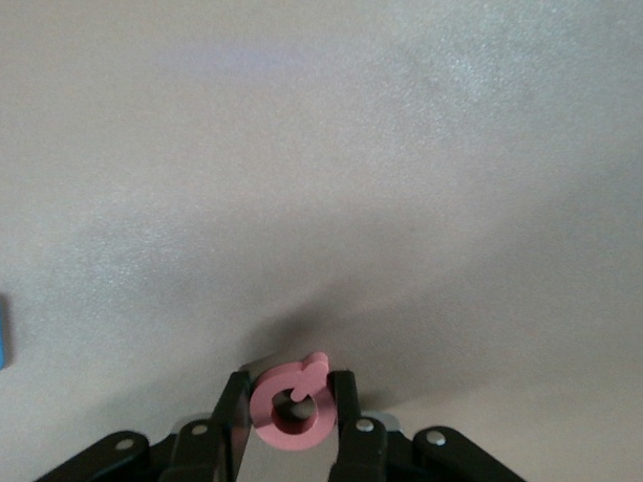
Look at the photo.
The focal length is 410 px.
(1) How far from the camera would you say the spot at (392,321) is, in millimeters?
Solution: 151 mm, roughly.
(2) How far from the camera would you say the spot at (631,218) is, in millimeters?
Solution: 141 mm, roughly.
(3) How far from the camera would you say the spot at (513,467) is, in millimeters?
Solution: 158 mm, roughly.
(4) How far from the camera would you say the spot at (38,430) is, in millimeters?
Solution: 165 mm, roughly.
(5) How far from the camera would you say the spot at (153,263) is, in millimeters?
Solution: 151 mm, roughly.
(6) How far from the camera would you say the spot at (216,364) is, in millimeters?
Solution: 157 mm, roughly.
